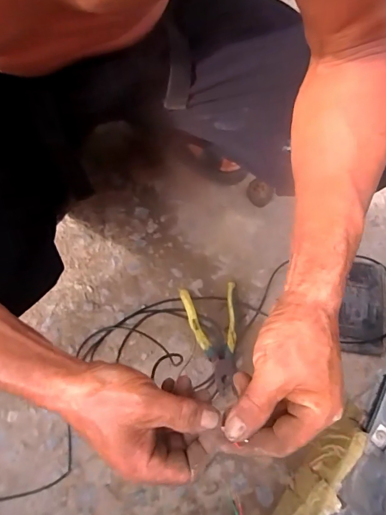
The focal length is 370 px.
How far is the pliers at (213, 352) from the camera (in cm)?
64.9
